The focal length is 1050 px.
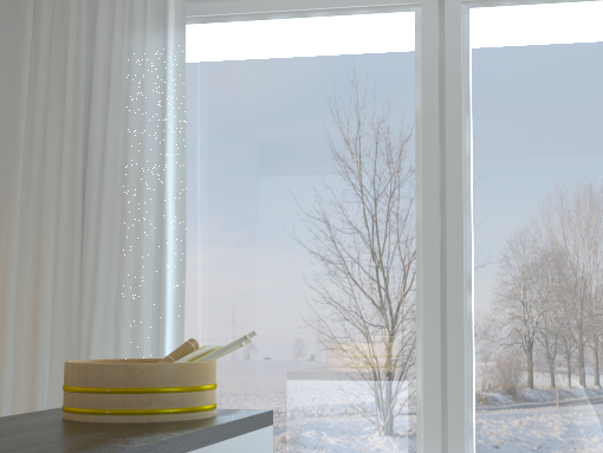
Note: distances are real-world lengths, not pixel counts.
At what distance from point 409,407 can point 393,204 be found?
2.49 ft

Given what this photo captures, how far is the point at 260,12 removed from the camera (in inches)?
162

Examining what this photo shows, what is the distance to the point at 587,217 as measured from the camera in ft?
12.3

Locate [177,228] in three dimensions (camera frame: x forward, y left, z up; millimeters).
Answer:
(4032, 468, -8)

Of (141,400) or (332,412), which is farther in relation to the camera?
(332,412)

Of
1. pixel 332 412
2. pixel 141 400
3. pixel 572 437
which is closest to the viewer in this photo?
pixel 141 400

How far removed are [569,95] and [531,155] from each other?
0.26 m

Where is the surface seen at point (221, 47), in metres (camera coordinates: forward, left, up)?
(4.19, 0.32, 0.71)

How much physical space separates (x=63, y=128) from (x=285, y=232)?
0.96m

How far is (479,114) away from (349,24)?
2.06 ft

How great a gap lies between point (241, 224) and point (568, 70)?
4.51 feet

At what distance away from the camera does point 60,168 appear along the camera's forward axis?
4137 mm

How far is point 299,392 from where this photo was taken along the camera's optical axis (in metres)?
3.97

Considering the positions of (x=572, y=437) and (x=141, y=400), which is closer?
(x=141, y=400)

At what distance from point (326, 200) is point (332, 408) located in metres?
0.79

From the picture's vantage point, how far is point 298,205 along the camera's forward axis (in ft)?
13.3

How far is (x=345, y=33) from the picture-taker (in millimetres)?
4057

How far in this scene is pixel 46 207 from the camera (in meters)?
4.13

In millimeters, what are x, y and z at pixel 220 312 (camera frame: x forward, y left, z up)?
(4084, 310, -333)

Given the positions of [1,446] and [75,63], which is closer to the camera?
[1,446]

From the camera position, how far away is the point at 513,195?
3.83 metres

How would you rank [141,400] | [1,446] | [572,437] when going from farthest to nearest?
[572,437] → [141,400] → [1,446]

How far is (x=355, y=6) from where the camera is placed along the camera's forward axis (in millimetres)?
4023
